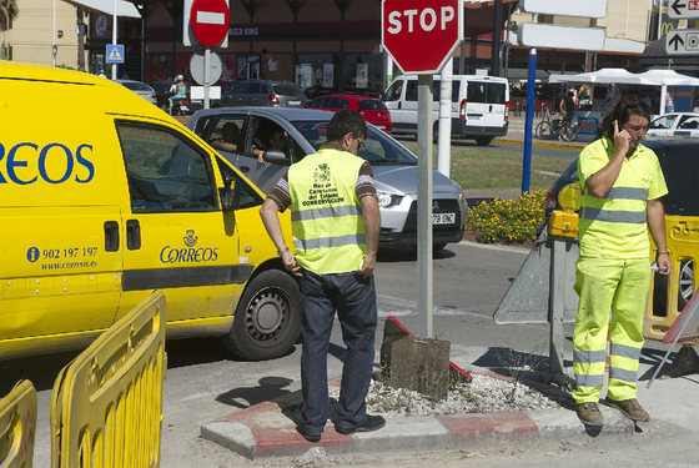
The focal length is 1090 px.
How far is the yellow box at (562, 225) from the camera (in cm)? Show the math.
Opposite edges: (549, 223), (578, 223)
True size ~ 17.8 cm
Size in pixels = 578 - 549 = 29 px
Distance = focal length * true size / size in pixels = 1090 * 17.8 / 29 = 669.0 cm
